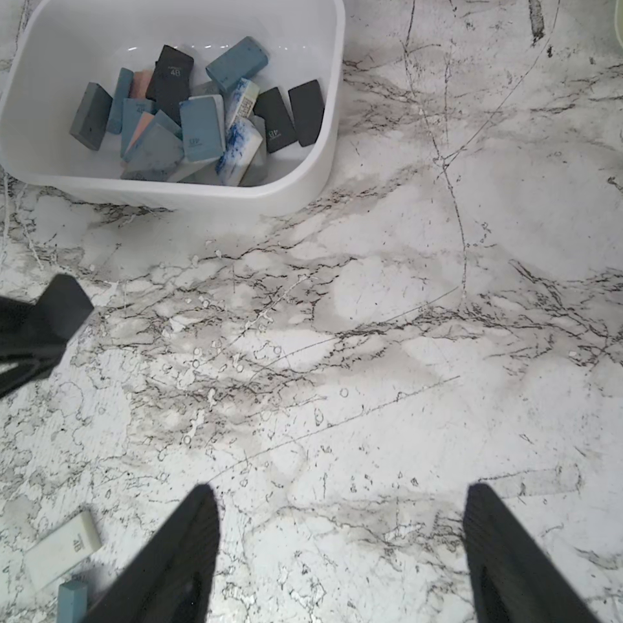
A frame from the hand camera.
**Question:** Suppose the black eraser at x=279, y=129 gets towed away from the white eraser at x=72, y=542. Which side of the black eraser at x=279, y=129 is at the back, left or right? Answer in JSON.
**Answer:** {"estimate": "left"}

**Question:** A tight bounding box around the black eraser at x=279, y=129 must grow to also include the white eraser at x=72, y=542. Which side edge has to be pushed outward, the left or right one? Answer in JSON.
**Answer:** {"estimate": "left"}

